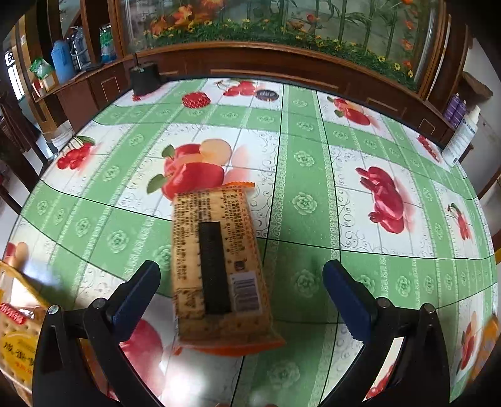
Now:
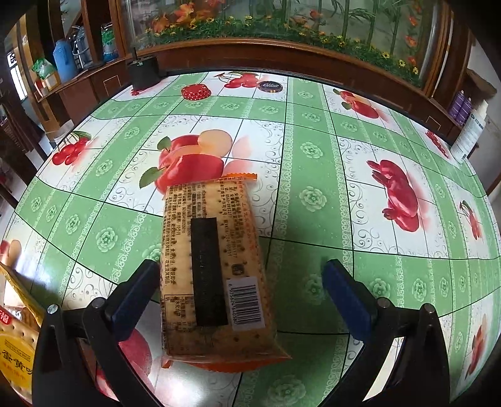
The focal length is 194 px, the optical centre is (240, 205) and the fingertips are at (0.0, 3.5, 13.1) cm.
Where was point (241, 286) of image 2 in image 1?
[242, 279]
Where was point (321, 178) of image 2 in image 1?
[313, 185]
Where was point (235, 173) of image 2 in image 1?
[235, 181]
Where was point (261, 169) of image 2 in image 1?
[258, 177]
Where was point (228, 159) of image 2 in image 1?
[228, 168]
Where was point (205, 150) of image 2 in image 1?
[207, 159]
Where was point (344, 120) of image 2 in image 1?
[336, 128]
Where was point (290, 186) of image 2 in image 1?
[284, 192]
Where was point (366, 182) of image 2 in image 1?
[354, 187]
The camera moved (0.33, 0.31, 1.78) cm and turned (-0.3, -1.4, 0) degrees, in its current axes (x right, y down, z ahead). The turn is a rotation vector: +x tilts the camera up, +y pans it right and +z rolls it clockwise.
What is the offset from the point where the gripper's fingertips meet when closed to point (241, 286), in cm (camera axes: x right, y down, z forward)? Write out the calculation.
In image 1: (242, 279)
Lens distortion: small
Corrected for the turn = (242, 279) rotated by (0.3, 1.4, 0) degrees = (247, 278)
Shift in y = 278 - 286 = -8 px, too small to triangulate
Depth ≈ 8.8 cm
Right of the camera ≈ 0.0 cm
Down from the camera ≈ 3.9 cm
Offset = (right, down, depth) - fingertips = (0.0, 3.9, 8.8) - (0.0, 3.5, 13.1) = (0.0, 0.4, -4.3) cm
Between the fingers? maybe
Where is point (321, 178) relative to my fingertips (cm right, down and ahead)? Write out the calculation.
In image 1: (313, 185)
Lens distortion: small
Corrected for the turn = (313, 185) rotated by (0.3, 1.4, 0) degrees = (319, 184)
Shift in y = 184 - 178 = 6 px, too small to triangulate
Depth ≈ 15.2 cm
Right of the camera ≈ 6.8 cm
Down from the camera ≈ -2.2 cm
Offset = (right, down, depth) - fingertips = (6.8, -2.2, 15.2) - (0.0, 3.5, 13.1) = (6.8, -5.7, 2.1) cm
Between the fingers? no
